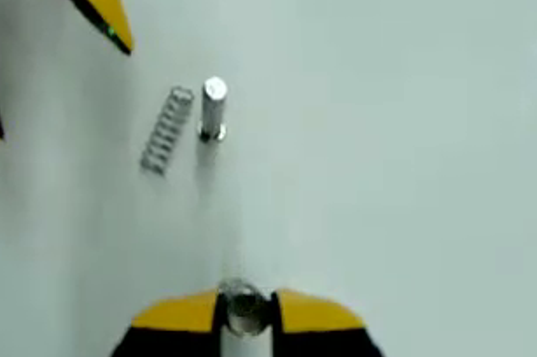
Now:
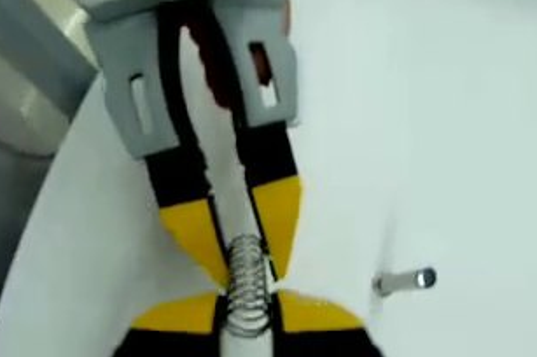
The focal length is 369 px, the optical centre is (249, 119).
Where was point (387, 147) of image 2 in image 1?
[199, 11]
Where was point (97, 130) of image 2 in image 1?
out of view
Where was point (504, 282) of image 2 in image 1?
[368, 116]
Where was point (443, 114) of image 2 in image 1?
out of view
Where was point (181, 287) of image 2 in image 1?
[25, 178]
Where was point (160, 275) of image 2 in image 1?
[7, 172]
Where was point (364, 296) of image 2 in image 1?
[195, 149]
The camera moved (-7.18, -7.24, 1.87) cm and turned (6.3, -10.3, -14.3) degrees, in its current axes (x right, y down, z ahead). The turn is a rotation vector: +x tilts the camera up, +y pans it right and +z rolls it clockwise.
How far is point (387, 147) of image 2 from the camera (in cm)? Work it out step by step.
Same point in image 1: (199, 11)
Lens distortion: too large to triangulate
Depth by eye ≈ 25.4 cm
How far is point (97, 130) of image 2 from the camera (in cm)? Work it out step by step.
Same point in image 1: out of view, so can't triangulate
Depth by eye ≈ 24.9 cm
